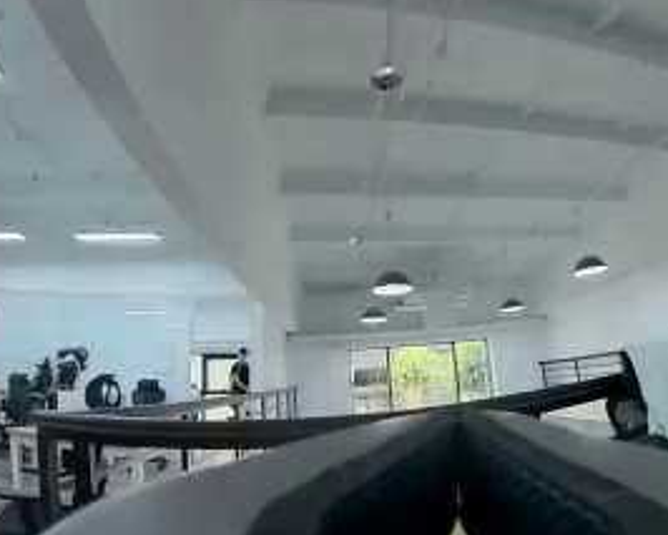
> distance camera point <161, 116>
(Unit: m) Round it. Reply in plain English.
The camera depth at point <161, 116> is 1.7 m.
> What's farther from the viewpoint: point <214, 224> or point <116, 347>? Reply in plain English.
Between point <116, 347> and point <214, 224>, the one that lies farther from the camera is point <116, 347>.
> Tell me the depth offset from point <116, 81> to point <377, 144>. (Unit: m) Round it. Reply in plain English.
The range offset of point <377, 144> beyond point <116, 81> is 2.7 m.
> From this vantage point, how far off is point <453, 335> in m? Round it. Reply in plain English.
The distance between the lens and point <453, 335> is 6.0 m.
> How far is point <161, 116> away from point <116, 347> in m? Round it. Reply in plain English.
The direct distance between point <161, 116> and point <116, 347> works out to 4.2 m.
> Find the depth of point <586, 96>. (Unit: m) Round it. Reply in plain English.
The estimated depth of point <586, 96> from the camera is 3.1 m.
